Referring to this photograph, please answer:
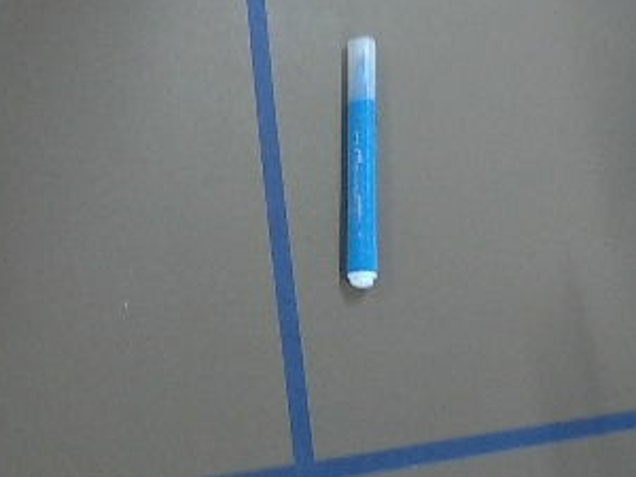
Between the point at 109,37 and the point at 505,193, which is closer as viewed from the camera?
the point at 109,37

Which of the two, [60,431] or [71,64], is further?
[71,64]

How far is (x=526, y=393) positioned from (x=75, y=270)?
0.244 meters

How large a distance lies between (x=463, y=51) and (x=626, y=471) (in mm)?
258

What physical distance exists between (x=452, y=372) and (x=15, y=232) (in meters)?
0.226

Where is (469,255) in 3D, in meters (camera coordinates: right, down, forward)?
(0.084, 0.010, 0.542)

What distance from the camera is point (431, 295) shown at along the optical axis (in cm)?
52.8

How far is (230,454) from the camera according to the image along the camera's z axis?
475 millimetres

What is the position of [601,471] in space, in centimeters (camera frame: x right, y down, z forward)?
(15.7, 13.0, 54.4)

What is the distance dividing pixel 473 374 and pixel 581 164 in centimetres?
15.0

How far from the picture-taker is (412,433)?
509 mm

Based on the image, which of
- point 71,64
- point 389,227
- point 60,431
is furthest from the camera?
point 389,227

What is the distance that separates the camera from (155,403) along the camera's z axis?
0.468m

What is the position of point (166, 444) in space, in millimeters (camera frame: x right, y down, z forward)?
(-67, 92, 466)

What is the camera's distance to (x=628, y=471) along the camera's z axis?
55.1 cm

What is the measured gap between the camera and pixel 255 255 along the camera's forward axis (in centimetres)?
49.8

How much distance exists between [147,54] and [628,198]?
298 millimetres

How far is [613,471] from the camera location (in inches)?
21.54

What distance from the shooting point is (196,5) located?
20.20 inches

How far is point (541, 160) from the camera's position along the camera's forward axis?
573 millimetres

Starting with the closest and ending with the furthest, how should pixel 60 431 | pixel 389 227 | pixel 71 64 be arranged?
pixel 60 431
pixel 71 64
pixel 389 227

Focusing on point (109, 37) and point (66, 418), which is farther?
point (109, 37)

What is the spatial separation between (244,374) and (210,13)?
185 millimetres
